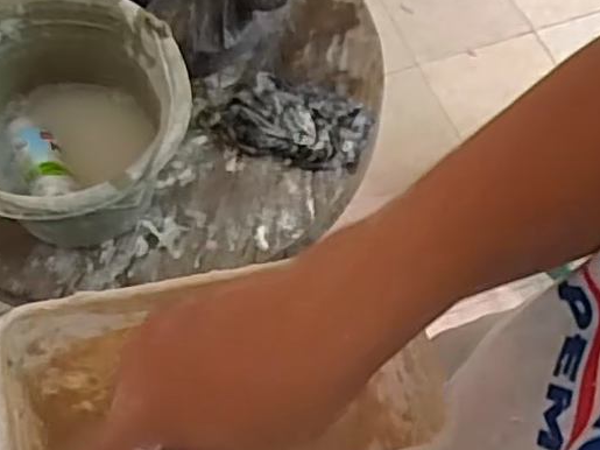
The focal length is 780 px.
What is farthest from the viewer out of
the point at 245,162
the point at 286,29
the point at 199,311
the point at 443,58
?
the point at 443,58

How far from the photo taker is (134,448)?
29.8 centimetres

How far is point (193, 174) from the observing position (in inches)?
33.57

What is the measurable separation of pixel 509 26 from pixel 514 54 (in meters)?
0.09

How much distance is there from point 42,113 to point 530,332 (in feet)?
1.97

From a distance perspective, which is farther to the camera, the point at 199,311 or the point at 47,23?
the point at 47,23

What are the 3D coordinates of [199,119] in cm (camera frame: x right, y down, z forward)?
(-11.4, -11.9, 88.4)

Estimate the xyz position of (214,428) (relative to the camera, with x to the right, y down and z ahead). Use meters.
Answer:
(-0.032, 0.077, 0.290)

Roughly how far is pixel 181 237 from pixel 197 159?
99 millimetres

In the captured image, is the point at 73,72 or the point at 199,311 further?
the point at 73,72

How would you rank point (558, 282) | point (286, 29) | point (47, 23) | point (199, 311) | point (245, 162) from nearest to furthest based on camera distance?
point (199, 311) → point (558, 282) → point (47, 23) → point (245, 162) → point (286, 29)

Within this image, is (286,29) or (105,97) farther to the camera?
(286,29)

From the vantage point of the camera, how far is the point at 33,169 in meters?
0.76

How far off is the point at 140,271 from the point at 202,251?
0.07 meters

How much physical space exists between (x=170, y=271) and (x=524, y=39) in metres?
1.44

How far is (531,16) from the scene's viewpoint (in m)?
2.03

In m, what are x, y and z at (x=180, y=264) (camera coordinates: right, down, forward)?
(-0.122, 0.040, 0.787)

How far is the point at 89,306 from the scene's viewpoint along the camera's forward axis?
357mm

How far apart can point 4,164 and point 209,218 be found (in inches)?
8.45

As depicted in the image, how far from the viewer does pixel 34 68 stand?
811 mm

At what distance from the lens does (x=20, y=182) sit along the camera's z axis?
0.79 meters

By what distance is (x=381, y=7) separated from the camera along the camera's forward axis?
2028mm

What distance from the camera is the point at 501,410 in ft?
1.24
